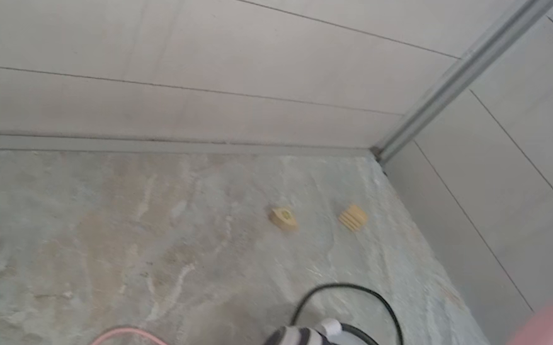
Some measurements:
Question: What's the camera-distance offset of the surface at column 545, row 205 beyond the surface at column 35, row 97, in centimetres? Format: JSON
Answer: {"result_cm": 26.7}

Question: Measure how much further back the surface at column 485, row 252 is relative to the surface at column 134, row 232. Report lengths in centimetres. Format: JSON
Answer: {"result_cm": 31.8}

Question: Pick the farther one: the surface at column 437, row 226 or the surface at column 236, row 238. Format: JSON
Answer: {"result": "surface at column 437, row 226"}

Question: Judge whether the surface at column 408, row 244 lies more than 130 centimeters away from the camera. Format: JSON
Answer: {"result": false}

